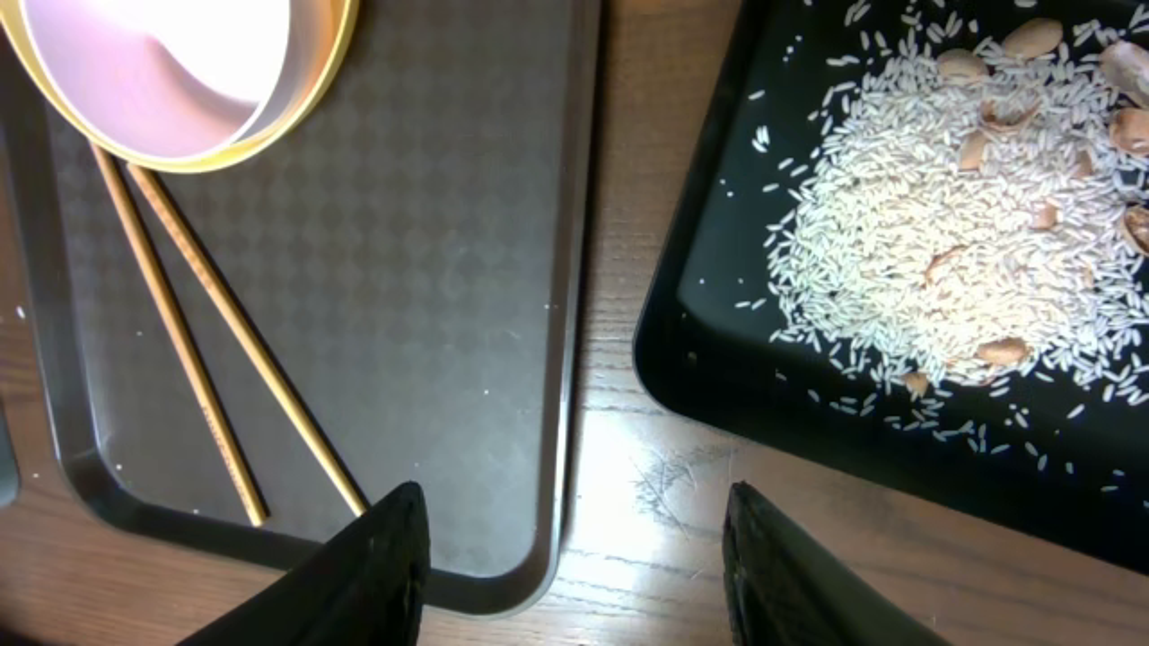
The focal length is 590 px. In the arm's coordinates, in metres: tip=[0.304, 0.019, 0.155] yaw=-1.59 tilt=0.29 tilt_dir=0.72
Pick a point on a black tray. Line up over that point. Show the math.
Black tray: at (708, 359)
Going straight down, the gripper lands at: (639, 343)
Error right in the image ≈ 0.027 m
Error up in the image ≈ -0.015 m
Image right, in the arm's axes = (cos(yaw), sin(yaw)) = (cos(-1.59), sin(-1.59)) = (-0.019, -1.000)
Image up, in the arm's axes = (-sin(yaw), cos(yaw)) = (1.000, -0.019)
Move = error right · image right + error up · image up = 0.027 · (-0.019, -1.000) + (-0.015) · (1.000, -0.019) = (-0.016, -0.027) m
Target = tip + move = (0.304, 0.019) + (-0.016, -0.027) = (0.288, -0.008) m
Distance to move = √((-0.016)² + (-0.027)²) = 0.031 m
Lined up already (within 0.02 m)? 0.031 ≥ 0.02, so no
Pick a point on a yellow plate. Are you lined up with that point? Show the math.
Yellow plate: at (264, 142)
Going straight down, the gripper lands at: (639, 343)
Error right in the image ≈ -0.162 m
Error up in the image ≈ 0.074 m
Image right, in the arm's axes = (cos(yaw), sin(yaw)) = (cos(-1.59), sin(-1.59)) = (-0.019, -1.000)
Image up, in the arm's axes = (-sin(yaw), cos(yaw)) = (1.000, -0.019)
Move = error right · image right + error up · image up = -0.162 · (-0.019, -1.000) + 0.074 · (1.000, -0.019) = (0.077, 0.161) m
Target = tip + move = (0.304, 0.019) + (0.077, 0.161) = (0.381, 0.180) m
Distance to move = √(0.077² + 0.161²) = 0.178 m
Lined up (within 0.02 m)? 0.178 ≥ 0.02, so no
